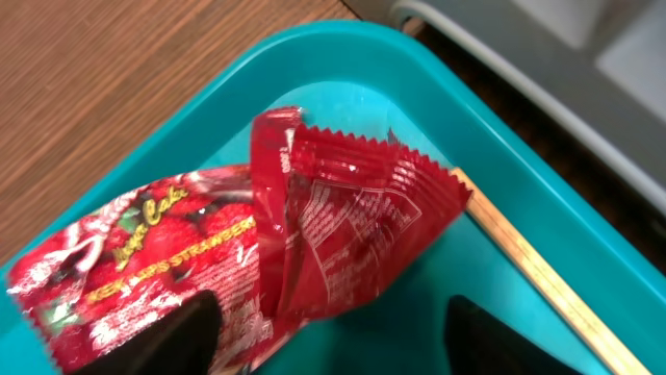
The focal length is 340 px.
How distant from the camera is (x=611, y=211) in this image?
101mm

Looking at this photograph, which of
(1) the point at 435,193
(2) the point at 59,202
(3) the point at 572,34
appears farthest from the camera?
(2) the point at 59,202

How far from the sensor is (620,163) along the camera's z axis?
0.237ft

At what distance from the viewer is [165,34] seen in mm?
152

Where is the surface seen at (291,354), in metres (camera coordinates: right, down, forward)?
(-0.014, 0.057, 0.115)

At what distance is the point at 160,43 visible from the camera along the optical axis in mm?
152

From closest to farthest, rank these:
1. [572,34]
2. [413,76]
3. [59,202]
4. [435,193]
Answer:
[572,34] < [435,193] < [413,76] < [59,202]

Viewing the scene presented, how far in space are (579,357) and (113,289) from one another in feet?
0.45

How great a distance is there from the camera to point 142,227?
0.10m

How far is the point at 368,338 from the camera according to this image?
0.364 feet

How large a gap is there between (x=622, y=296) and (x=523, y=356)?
1.93 inches

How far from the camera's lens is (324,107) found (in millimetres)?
126

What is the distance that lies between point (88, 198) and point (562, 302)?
0.528 ft

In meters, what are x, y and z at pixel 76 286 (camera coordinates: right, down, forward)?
(-0.077, 0.029, 0.100)

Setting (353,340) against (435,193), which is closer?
(435,193)

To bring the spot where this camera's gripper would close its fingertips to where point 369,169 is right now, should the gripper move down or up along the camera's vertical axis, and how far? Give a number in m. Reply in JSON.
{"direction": "up", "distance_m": 0.039}

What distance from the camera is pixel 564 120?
0.08 m

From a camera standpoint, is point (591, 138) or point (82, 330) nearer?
point (591, 138)

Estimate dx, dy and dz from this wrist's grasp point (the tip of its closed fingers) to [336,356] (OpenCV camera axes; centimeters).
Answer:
(0.2, 2.2, 1.7)

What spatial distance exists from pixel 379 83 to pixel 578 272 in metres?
0.09

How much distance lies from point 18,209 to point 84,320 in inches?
3.85

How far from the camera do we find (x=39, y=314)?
9.9 centimetres

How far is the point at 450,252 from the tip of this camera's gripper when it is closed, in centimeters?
4.3

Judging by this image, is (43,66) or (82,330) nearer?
(82,330)

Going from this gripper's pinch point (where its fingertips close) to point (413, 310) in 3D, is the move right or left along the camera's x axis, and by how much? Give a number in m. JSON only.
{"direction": "right", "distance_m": 0.027}

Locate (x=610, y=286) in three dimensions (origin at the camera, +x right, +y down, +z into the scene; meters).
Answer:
(0.075, 0.027, 0.091)

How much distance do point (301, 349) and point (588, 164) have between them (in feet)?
0.36
